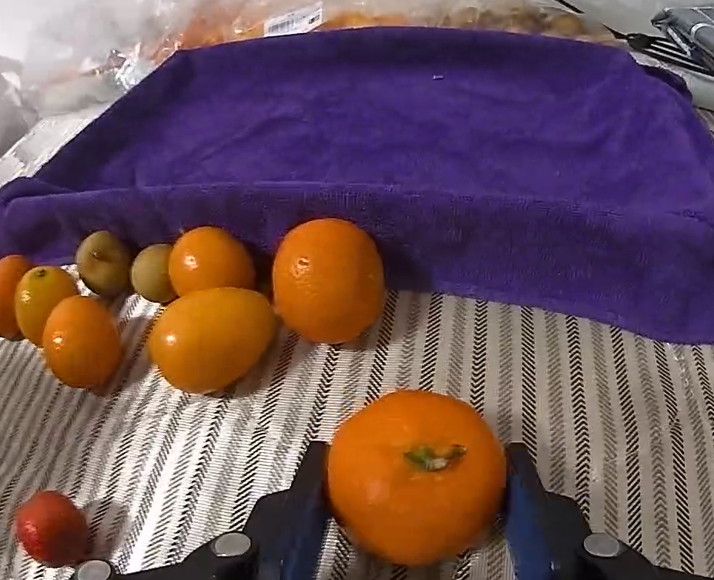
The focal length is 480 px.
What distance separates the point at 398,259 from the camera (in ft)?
0.535

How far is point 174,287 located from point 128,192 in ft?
0.168

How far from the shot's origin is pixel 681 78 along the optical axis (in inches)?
9.18

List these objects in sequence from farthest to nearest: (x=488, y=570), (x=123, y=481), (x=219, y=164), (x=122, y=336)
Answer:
(x=219, y=164), (x=122, y=336), (x=123, y=481), (x=488, y=570)

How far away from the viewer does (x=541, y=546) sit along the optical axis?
0.071m

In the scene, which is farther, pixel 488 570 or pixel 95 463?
pixel 95 463

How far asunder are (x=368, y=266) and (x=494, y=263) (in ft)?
0.142

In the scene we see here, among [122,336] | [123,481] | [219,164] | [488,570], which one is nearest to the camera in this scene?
[488,570]

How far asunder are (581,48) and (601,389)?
0.236m

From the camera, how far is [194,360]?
0.442ft

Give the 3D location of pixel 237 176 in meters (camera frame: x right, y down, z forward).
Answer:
(-0.062, -0.058, 0.234)

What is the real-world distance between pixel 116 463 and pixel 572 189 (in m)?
0.209

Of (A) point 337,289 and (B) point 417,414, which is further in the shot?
(A) point 337,289

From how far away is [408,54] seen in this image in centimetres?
29.5

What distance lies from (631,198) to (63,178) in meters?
0.292

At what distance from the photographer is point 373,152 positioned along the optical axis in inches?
9.14

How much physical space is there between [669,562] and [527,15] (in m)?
0.381

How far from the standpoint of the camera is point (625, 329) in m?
0.143

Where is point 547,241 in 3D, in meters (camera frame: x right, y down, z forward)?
(0.060, -0.016, 0.141)

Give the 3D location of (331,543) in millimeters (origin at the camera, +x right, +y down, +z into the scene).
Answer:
(-8, 65, 110)

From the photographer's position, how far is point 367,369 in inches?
5.85

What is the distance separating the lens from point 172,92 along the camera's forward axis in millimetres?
311

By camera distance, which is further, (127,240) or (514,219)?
(127,240)
